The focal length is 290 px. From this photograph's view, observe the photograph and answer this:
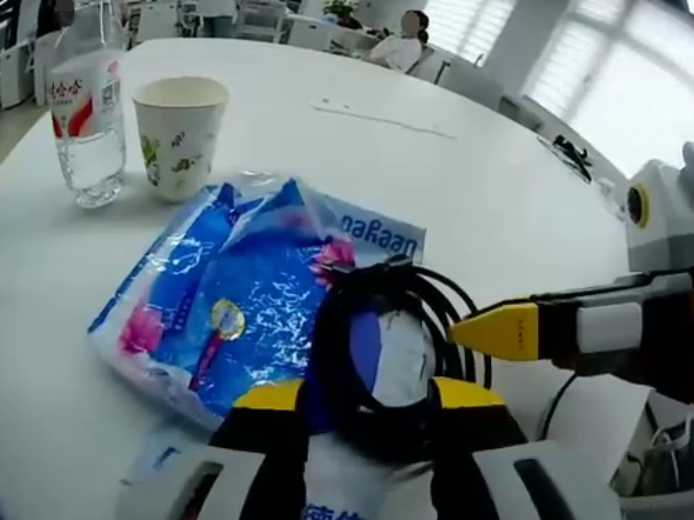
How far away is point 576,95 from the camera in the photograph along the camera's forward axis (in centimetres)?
168.2

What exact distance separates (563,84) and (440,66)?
1570 millimetres

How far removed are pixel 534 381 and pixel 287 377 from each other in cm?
19.0

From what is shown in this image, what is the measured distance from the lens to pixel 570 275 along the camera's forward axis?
0.315m

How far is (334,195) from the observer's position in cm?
26.0

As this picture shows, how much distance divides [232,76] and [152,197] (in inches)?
14.00

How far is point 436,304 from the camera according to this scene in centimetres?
17.5

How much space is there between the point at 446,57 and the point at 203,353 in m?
4.063

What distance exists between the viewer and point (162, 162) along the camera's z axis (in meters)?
0.162

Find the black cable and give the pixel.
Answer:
(373, 352)

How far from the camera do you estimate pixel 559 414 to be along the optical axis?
0.166m

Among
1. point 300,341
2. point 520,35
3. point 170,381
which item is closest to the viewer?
point 170,381

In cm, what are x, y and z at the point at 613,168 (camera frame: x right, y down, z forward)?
(209.6, -71.7, 150.0)

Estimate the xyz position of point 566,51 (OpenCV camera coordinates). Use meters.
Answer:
(2.020, -1.968, 1.608)

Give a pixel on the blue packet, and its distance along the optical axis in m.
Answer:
(242, 304), 0.133 m

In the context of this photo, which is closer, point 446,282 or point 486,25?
point 446,282

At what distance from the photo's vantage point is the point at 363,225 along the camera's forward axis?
0.202 metres

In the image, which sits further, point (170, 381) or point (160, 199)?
point (160, 199)

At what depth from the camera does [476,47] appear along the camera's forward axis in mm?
2611

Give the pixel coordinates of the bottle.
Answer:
(83,111)
